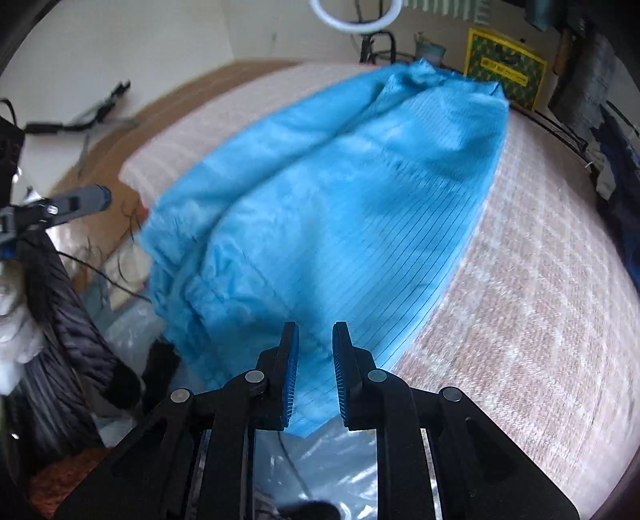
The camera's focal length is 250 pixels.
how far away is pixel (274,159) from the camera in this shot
~22.8 cm

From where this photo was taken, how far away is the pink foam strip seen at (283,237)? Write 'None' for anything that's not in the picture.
None

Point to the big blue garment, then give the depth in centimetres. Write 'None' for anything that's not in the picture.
(340,192), 18.9 cm

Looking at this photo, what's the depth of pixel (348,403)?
~6.6 cm

